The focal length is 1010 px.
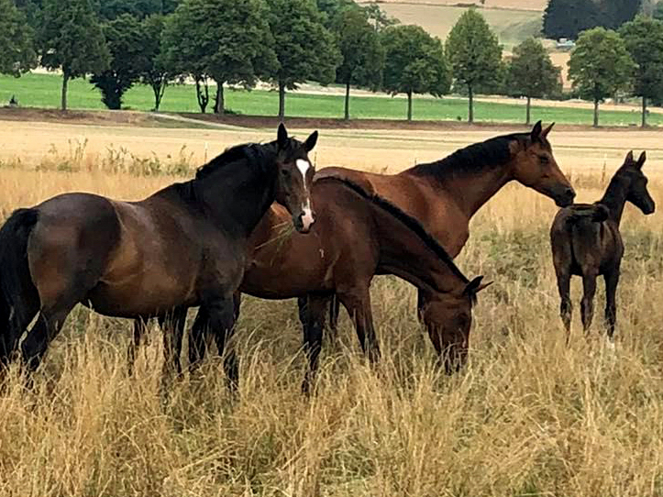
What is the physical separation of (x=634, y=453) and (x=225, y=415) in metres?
2.19

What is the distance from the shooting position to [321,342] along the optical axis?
7422 mm

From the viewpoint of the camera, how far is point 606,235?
30.9 feet

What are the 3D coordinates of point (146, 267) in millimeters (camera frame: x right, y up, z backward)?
(-1106, -112, -6037)

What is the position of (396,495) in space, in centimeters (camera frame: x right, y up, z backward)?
(29, -112, -457)

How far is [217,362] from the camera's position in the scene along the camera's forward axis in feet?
20.5

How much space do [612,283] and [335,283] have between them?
3288 mm

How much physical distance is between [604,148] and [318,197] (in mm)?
41192

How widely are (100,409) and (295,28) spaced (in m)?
68.4

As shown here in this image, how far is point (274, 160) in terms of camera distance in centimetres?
659

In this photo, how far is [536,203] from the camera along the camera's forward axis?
1548 cm

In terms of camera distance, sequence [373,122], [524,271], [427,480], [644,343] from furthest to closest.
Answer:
[373,122] > [524,271] > [644,343] > [427,480]

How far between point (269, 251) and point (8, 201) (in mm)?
6105

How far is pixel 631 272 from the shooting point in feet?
37.0

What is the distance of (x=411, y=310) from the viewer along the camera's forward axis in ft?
29.2

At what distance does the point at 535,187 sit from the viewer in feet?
29.8

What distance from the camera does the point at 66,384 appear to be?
5539 millimetres

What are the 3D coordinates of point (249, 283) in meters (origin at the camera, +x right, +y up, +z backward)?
(-0.60, -0.26, -7.39)

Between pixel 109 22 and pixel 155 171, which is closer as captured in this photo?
pixel 155 171

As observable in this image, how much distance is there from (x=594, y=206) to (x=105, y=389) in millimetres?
5551

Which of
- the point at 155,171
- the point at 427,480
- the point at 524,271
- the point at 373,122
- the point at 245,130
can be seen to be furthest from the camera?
the point at 373,122

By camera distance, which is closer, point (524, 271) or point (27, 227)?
point (27, 227)

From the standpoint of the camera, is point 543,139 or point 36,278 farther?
point 543,139
